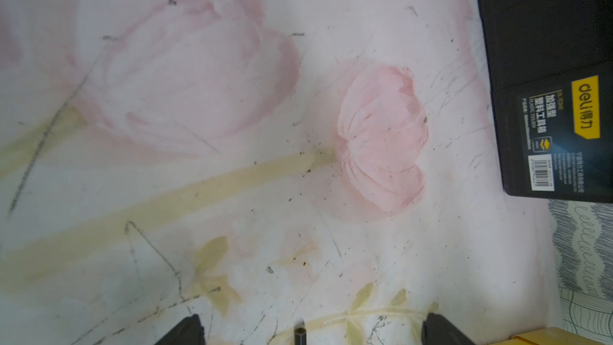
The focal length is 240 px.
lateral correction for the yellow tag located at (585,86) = 0.248m right
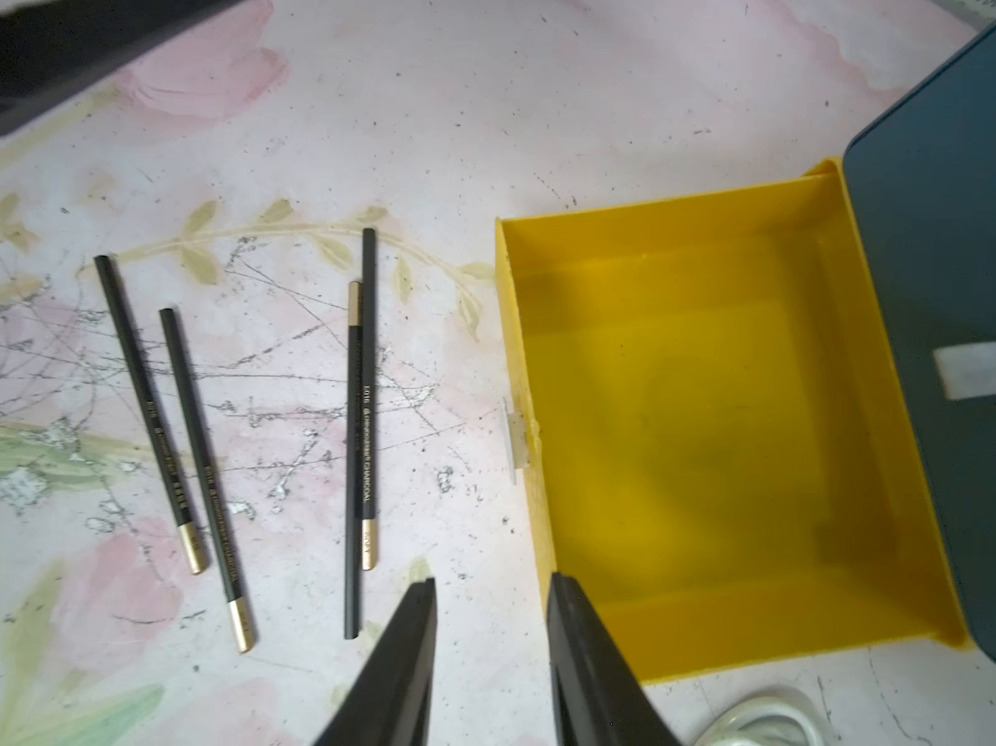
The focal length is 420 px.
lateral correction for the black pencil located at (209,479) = 0.150m left
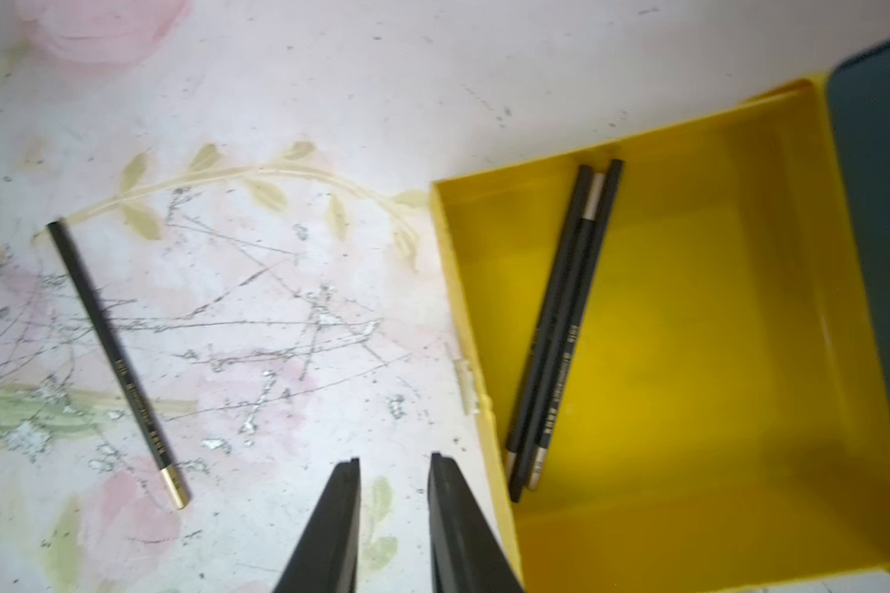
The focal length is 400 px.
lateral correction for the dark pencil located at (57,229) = 0.202m left
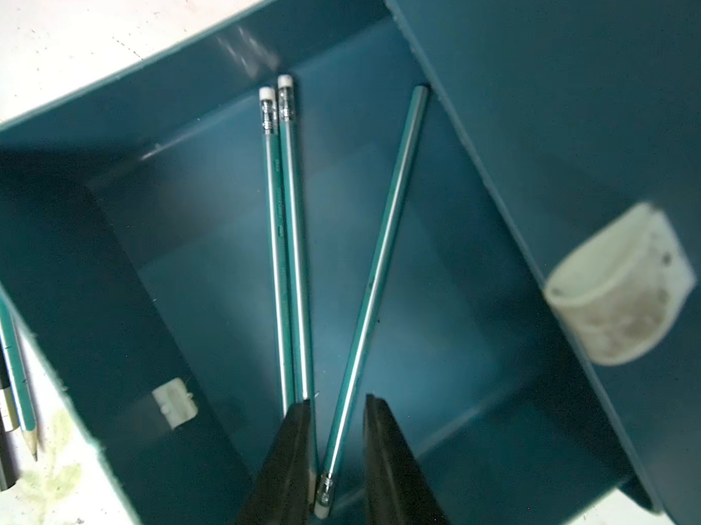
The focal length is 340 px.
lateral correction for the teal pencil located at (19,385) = 0.189m left
